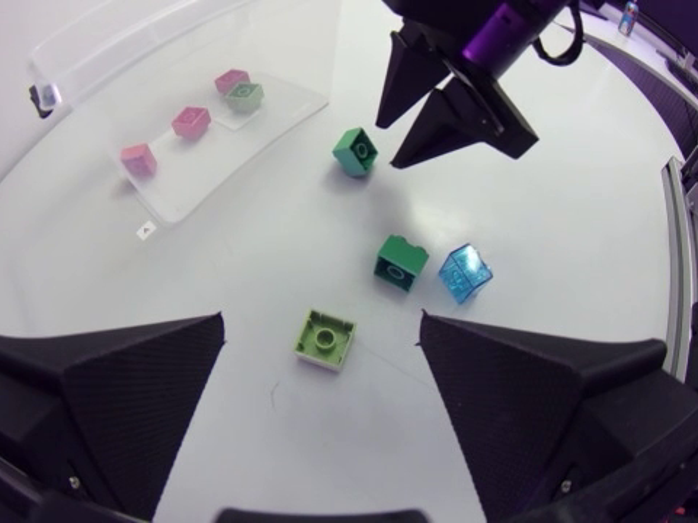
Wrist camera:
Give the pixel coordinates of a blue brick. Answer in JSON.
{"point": [467, 272]}

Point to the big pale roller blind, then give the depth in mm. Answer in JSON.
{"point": null, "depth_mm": null}

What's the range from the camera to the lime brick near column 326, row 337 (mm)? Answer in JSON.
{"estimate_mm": 211}

